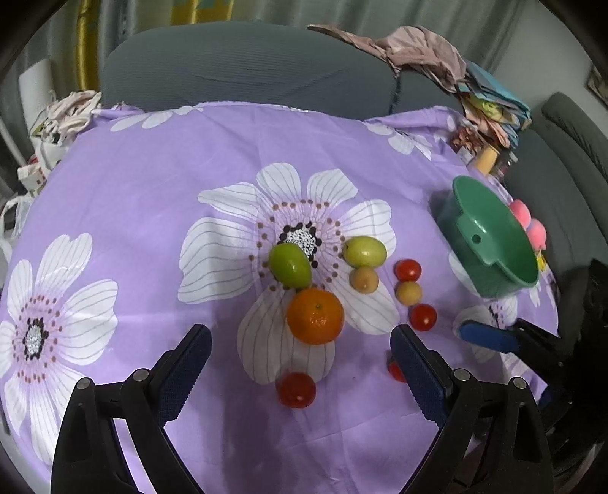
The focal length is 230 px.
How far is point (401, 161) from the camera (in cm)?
40.7
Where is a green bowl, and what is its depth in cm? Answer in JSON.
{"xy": [463, 222], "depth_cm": 22.6}
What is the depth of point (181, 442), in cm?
11.4
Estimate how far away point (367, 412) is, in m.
0.158
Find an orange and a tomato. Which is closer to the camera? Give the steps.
Orange: at (315, 312), depth ~ 16.6 cm
Tomato: at (408, 269), depth ~ 23.5 cm
Comparison: 16.6 < 23.5
Closer: orange
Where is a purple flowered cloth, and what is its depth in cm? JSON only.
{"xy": [151, 234], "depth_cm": 20.3}
